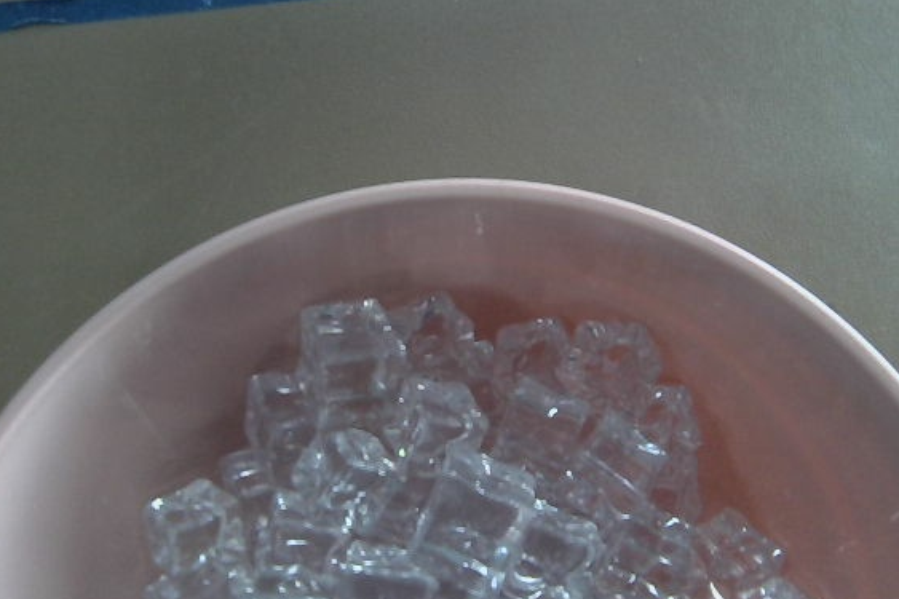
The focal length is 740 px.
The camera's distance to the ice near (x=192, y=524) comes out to 18.4 centimetres.
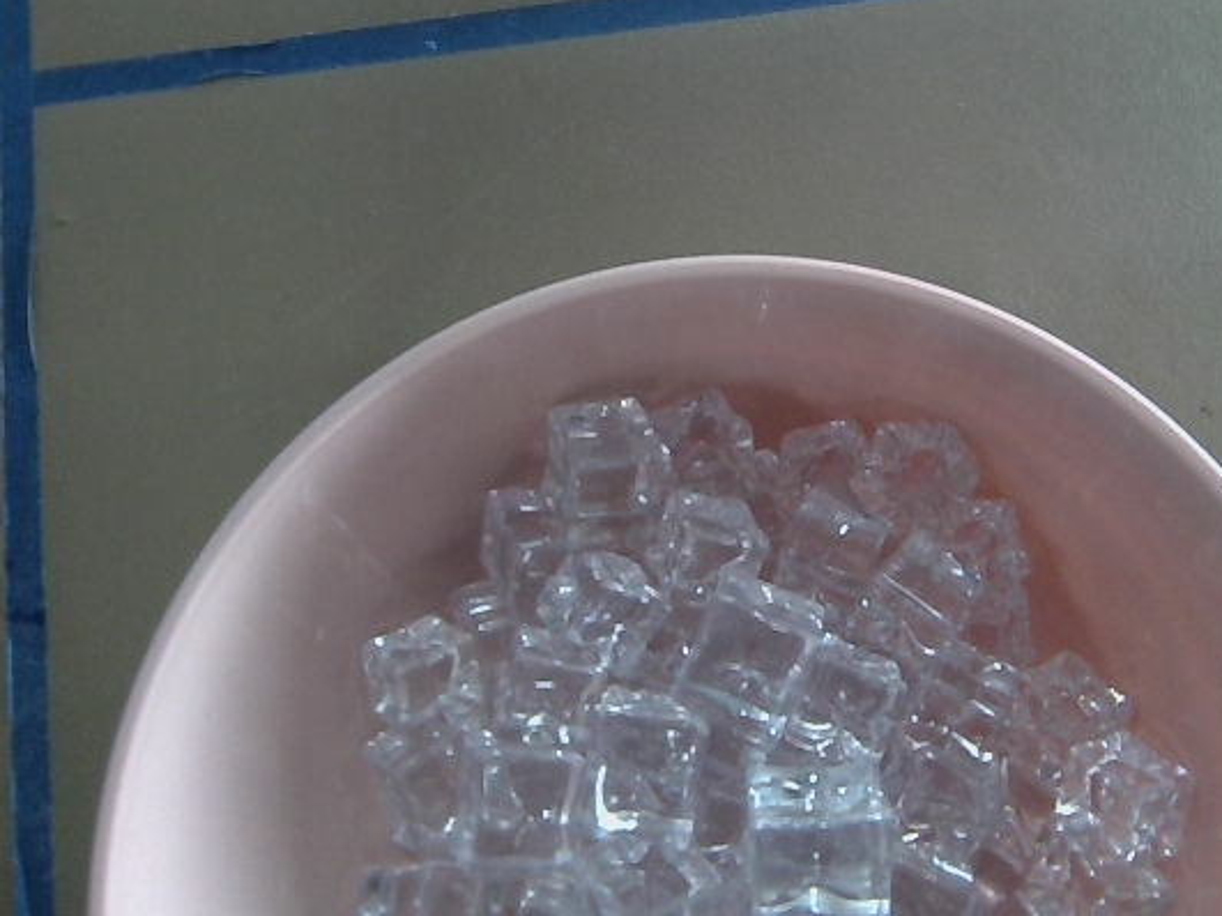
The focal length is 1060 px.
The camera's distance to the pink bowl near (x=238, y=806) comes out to 19.7 centimetres.
